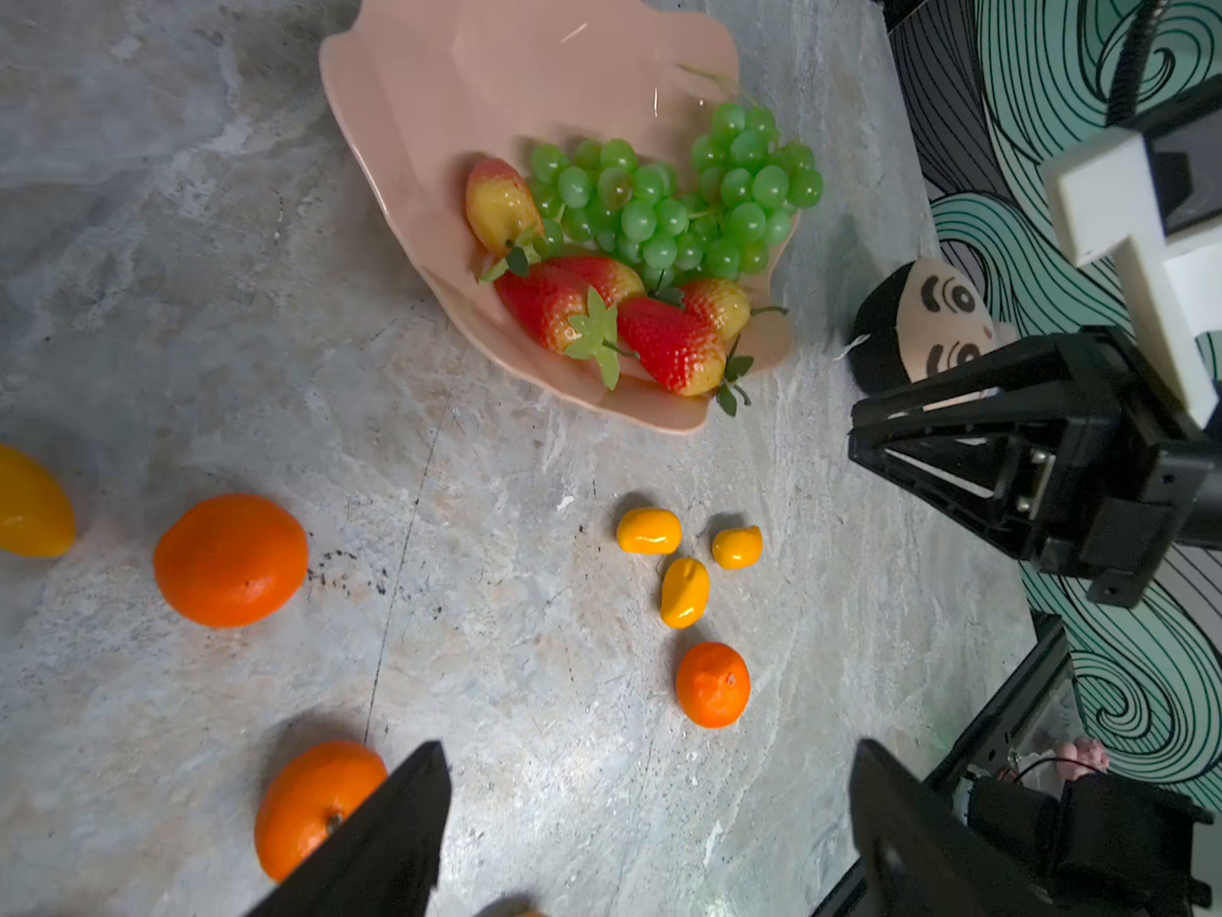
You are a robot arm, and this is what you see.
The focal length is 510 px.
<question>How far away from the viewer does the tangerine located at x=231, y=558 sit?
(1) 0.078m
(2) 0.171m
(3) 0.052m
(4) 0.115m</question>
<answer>2</answer>
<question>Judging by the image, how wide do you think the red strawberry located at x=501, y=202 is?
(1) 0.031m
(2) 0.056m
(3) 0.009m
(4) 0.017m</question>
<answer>1</answer>
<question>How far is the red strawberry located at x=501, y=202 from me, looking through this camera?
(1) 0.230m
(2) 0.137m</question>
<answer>1</answer>
